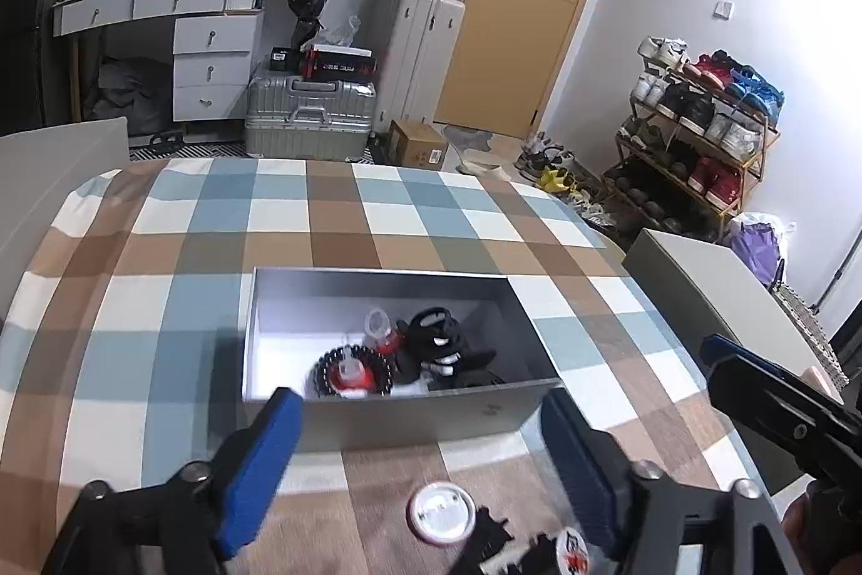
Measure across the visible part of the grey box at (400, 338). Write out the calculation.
Real size ≈ 11.4 cm
Opposite edges: (398, 446), (402, 272)
Apparent size = √((402 − 398)² + (446 − 272)²) = 174 px
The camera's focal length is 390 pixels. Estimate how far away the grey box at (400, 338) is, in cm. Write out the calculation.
Depth = focal length × real size / apparent size = 390 × 11.4 / 174 = 25.6 cm
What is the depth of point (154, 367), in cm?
21.9
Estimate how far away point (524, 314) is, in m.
0.26
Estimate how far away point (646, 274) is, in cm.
49.6
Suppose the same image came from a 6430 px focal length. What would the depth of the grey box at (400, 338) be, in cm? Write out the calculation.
Depth = focal length × real size / apparent size = 6430 × 11.4 / 174 = 421.3 cm
